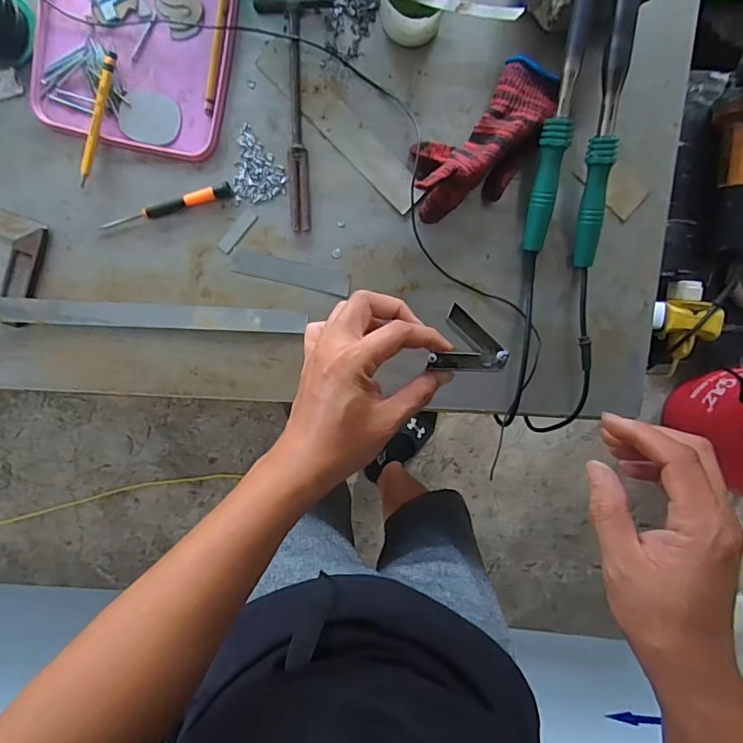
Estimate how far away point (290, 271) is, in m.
0.532
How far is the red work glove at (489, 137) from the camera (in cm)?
50.4
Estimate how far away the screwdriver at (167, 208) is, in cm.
51.2
